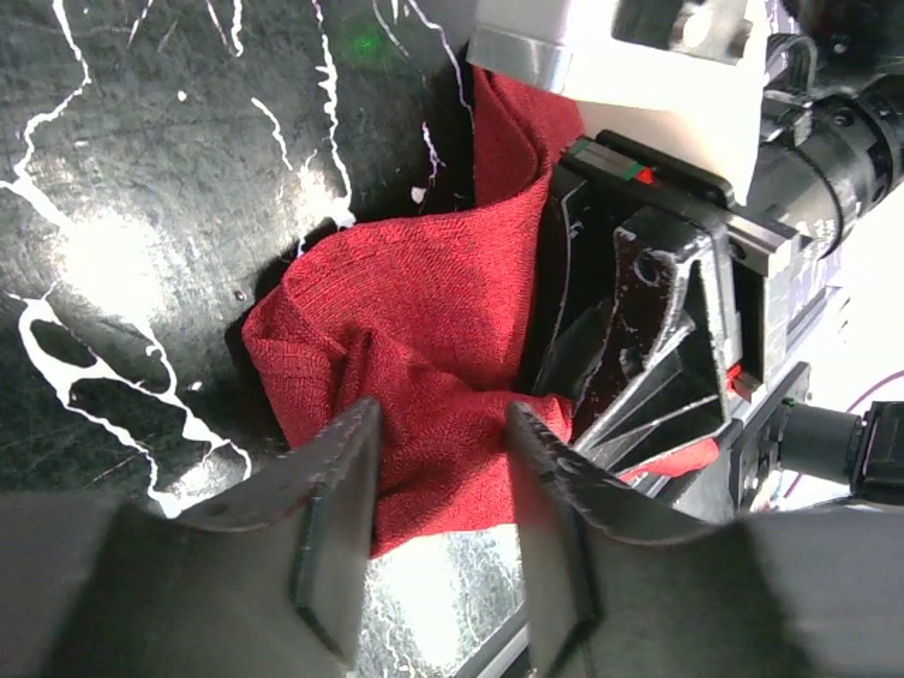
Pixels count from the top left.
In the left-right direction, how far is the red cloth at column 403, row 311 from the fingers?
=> 0.6 in to the left
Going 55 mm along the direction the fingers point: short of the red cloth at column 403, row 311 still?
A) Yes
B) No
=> B
